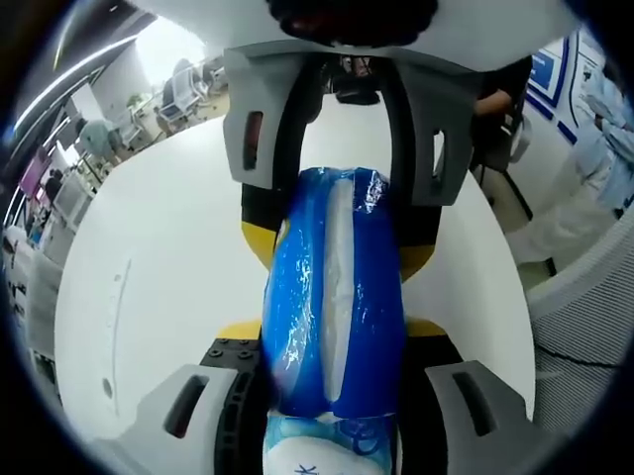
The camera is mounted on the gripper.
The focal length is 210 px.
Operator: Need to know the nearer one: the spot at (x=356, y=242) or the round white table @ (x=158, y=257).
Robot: It looks like the spot at (x=356, y=242) is nearer.
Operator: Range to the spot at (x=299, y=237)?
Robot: 9.4 centimeters, roughly.
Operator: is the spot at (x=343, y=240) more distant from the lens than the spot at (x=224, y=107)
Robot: No
